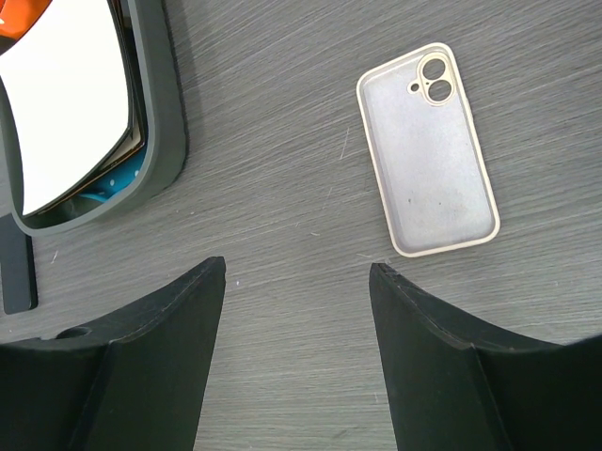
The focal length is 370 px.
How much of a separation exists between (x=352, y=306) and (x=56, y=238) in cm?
42.4

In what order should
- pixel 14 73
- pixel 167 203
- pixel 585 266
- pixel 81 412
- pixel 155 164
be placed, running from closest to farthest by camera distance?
1. pixel 81 412
2. pixel 585 266
3. pixel 155 164
4. pixel 167 203
5. pixel 14 73

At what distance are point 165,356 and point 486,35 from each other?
0.29 metres

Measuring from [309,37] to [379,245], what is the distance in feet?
0.64

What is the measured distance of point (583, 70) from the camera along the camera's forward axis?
0.24 meters

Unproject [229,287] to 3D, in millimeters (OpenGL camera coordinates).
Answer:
(-71, -61, -363)

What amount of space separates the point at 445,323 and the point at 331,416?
0.884 feet

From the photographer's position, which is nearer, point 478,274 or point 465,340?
point 465,340

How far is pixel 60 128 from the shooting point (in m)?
0.39

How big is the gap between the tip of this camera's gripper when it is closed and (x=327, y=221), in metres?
0.17

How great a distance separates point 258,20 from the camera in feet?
1.16

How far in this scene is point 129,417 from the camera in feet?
0.23

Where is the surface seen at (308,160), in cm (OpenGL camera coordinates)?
(0.5, 5.7, -32.6)

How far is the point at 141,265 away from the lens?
421mm

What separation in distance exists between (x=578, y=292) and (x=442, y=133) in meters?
0.14

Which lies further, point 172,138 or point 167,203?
point 167,203

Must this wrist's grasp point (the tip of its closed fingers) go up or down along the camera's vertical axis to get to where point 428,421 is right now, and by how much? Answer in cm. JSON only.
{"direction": "down", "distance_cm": 2.6}

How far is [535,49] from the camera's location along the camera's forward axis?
0.25 metres

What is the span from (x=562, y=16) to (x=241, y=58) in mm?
263

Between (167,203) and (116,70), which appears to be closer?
(116,70)

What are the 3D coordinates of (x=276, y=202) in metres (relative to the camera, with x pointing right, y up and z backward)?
(-0.024, 0.021, -0.341)

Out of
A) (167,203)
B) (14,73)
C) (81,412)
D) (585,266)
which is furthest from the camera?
(14,73)

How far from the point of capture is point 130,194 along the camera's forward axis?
13.51 inches

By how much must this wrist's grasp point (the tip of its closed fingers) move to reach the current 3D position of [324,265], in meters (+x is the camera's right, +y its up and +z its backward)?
(0.021, -0.017, -0.169)

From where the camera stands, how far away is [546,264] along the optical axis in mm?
245

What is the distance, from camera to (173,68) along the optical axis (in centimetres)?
40.1

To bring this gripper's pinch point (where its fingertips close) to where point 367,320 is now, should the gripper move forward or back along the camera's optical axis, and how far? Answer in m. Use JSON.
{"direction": "forward", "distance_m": 0.151}
